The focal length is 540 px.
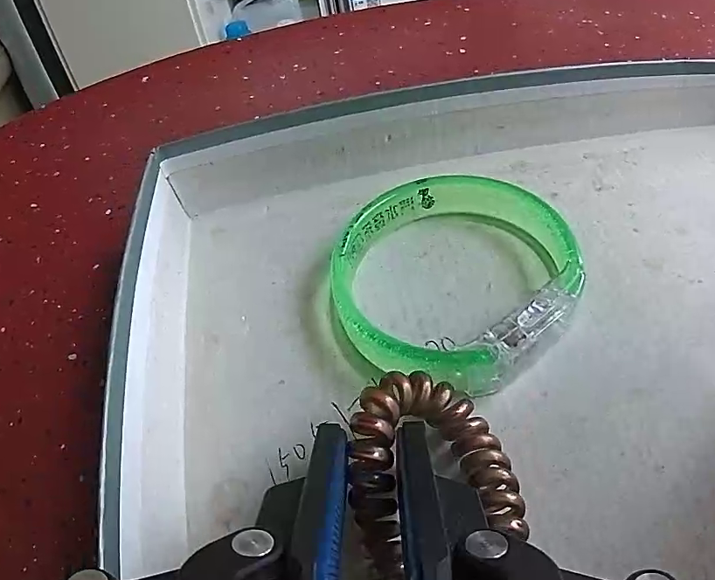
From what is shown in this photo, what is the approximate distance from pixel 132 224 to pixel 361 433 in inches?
3.72

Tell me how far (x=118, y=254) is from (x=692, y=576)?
0.22m

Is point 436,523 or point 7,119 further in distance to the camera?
point 7,119

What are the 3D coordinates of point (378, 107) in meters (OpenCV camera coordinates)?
(0.007, -0.064, 0.181)

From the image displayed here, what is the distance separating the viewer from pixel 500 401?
0.14 meters

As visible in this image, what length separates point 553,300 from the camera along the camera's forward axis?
14.0 centimetres

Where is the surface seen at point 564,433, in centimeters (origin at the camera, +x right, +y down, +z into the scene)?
(5.4, 3.7, 13.0)

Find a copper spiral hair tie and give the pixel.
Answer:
(456, 430)

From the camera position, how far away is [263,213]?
0.20m

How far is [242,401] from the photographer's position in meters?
0.15

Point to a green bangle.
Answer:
(456, 264)

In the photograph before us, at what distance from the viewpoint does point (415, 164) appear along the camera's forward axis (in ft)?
0.65

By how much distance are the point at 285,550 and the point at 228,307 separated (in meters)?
0.10

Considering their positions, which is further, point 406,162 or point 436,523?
point 406,162

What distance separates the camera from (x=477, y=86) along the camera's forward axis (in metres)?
0.18

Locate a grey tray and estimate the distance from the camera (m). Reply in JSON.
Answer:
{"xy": [159, 264], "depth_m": 0.165}

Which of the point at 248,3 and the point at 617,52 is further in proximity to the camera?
the point at 248,3

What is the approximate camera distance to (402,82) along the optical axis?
24.7cm

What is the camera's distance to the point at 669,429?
12.4 centimetres

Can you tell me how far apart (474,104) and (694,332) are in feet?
0.36
